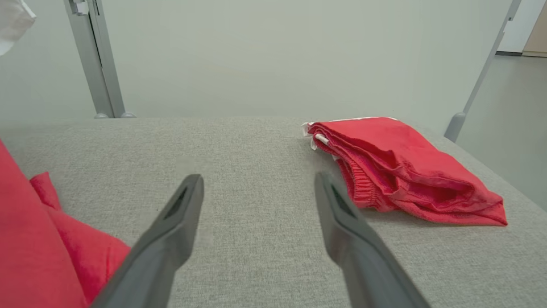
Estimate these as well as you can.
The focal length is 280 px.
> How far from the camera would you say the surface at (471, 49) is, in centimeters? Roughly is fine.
78 centimeters
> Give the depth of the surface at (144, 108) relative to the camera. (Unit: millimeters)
694 millimeters
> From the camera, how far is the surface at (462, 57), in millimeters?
790 millimeters
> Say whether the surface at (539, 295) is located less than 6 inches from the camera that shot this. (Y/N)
N
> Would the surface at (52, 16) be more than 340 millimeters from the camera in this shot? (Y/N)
Y
